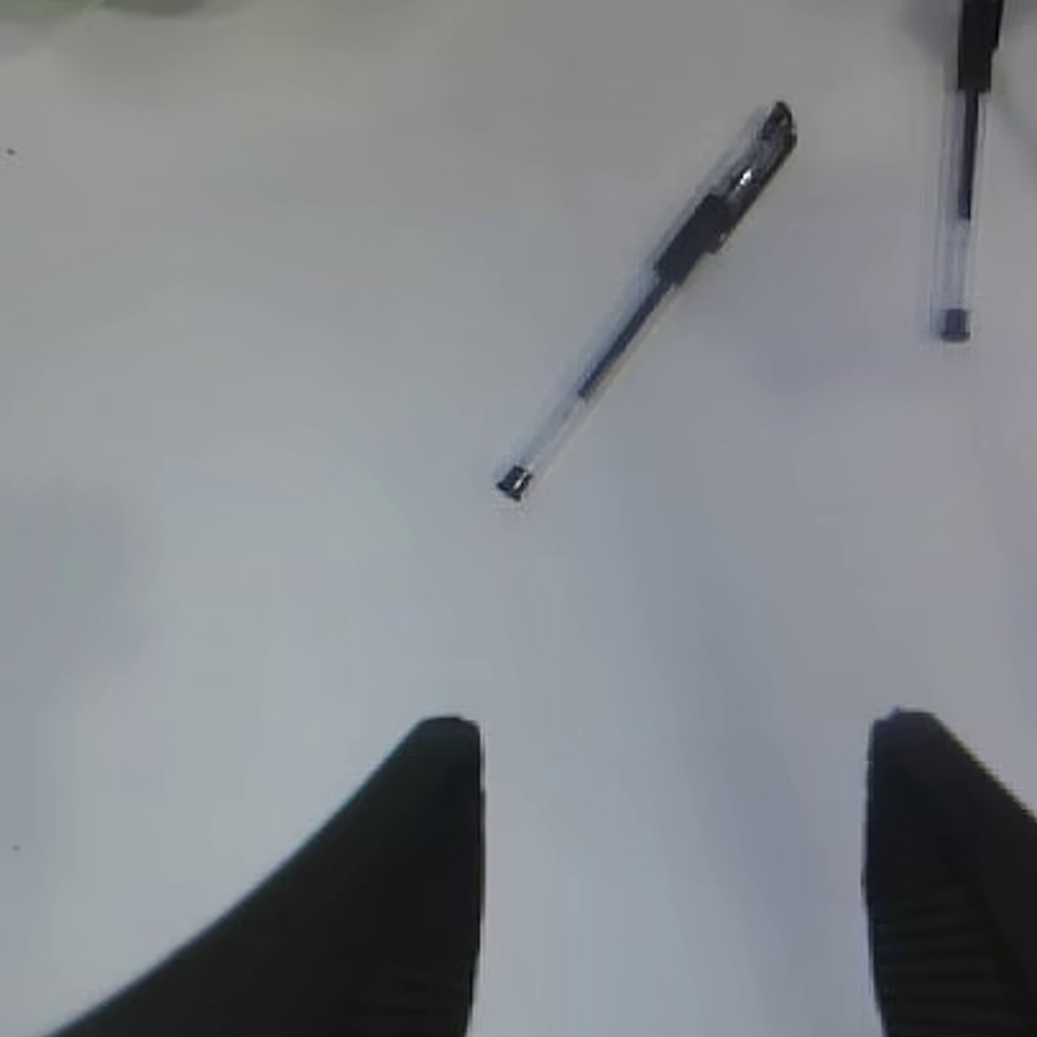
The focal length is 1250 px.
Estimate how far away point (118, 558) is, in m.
0.36
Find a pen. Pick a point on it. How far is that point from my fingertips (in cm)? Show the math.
Where the fingertips would meet: pixel (679, 804), depth ≈ 12.0 cm
Pen: pixel (708, 228), depth ≈ 38.6 cm
Forward = object depth - fingertip depth = 38.6 - 12.0 = 26.6 cm
Right of the fingertips ≈ 1.4 cm
Down from the fingertips ≈ -10.7 cm
Distance = sqrt(forward^2 + right^2 + down^2) = sqrt(26.6^2 + 1.4^2 + (-10.7)^2) = 28.7 cm
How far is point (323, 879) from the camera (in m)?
0.09
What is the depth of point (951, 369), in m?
0.39
